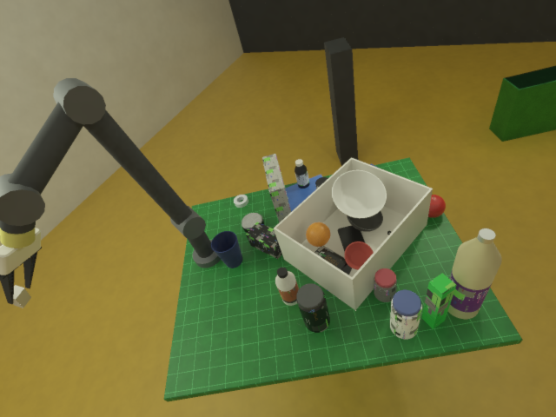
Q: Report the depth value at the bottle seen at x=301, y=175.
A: 131.4 centimeters.
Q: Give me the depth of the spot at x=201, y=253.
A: 116.1 centimeters.
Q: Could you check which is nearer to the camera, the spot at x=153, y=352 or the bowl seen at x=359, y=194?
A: The bowl seen at x=359, y=194.
